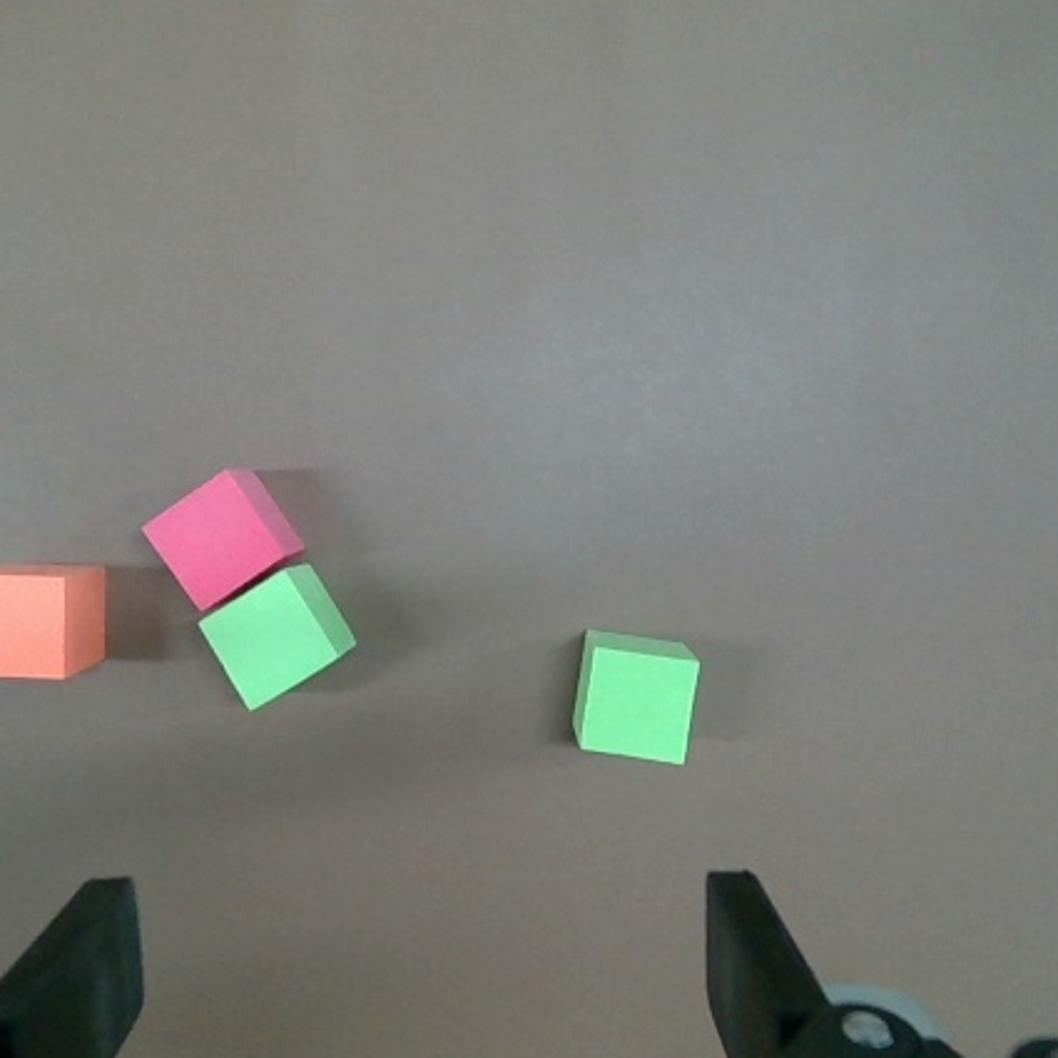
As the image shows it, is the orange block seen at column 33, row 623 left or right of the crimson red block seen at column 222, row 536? left
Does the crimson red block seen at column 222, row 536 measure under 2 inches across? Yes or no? no
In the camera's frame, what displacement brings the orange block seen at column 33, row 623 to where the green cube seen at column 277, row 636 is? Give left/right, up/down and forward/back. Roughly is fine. right: 5 inches, down: 0 inches and back: 0 inches
